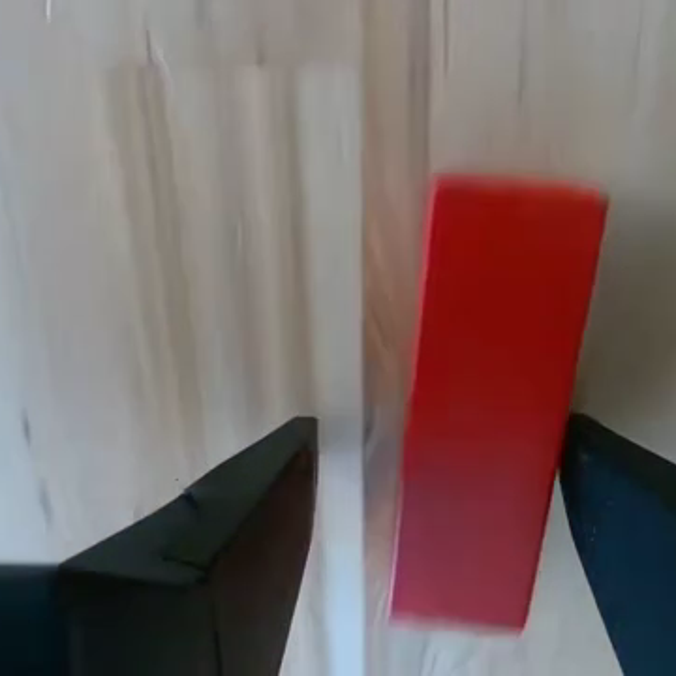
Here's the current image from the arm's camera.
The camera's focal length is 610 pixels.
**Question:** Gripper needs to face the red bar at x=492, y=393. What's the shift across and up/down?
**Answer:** 0.005 m right and 0.018 m up.

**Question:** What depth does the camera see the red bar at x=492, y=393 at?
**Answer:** Approx. 0.089 m.

